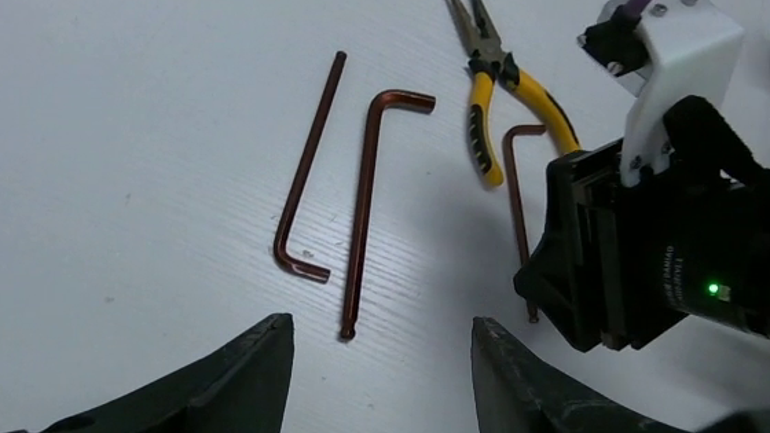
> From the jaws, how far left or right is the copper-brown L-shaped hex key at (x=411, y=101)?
The lateral move that lines the hand up with the copper-brown L-shaped hex key at (x=411, y=101) is 12 millimetres right.
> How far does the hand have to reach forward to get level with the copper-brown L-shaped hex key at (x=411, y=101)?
Projected onto the approach axis, the distance from the fingertips to the copper-brown L-shaped hex key at (x=411, y=101) comes to 248 millimetres.
